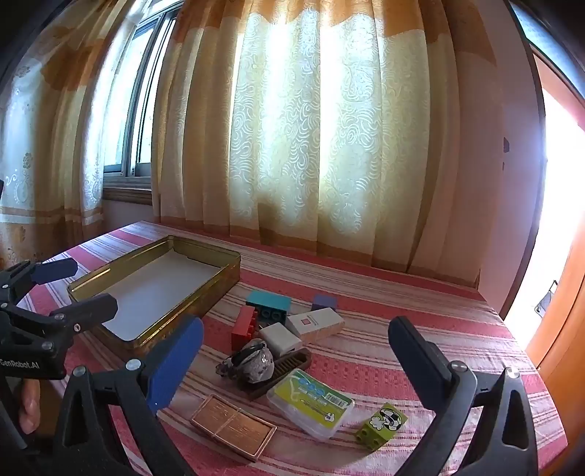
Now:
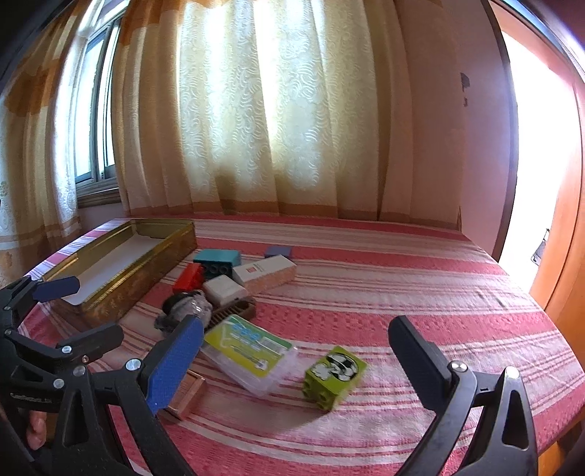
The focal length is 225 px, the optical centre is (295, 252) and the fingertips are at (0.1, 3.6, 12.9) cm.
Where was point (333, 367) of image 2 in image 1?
[384, 419]
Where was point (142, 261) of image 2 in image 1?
[194, 297]
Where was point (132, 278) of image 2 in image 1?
[183, 314]
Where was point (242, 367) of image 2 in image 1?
[307, 417]
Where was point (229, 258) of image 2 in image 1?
[282, 306]
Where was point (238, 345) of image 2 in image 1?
[307, 399]
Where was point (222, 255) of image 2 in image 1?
[275, 301]
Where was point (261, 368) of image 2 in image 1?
[329, 420]
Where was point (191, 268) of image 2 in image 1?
[246, 312]
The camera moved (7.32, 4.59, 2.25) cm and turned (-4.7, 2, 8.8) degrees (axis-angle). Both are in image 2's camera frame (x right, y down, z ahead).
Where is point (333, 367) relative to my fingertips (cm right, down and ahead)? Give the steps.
Same point in image 1: (384, 419)
Lens distortion: too large to triangulate
Estimated depth ≈ 14.8 cm
Right of the camera ≈ 2.7 cm
Down from the camera ≈ 8.4 cm
Offset = (right, down, depth) - fingertips = (2.7, 8.4, 14.8) - (0.1, 3.6, 12.9) = (2.6, 4.8, 1.9) cm
Would the fingertips close on that exact spot? no
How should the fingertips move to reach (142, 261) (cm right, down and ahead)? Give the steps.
Same point in image 1: (194, 297)
Lens distortion: too large to triangulate
Estimated depth ≈ 25.6 cm
Right of the camera ≈ -21.0 cm
Down from the camera ≈ 1.3 cm
Offset = (right, down, depth) - fingertips = (-21.0, 1.3, 25.6) - (0.1, 3.6, 12.9) = (-21.1, -2.3, 12.7) cm
Would the fingertips close on that exact spot? no
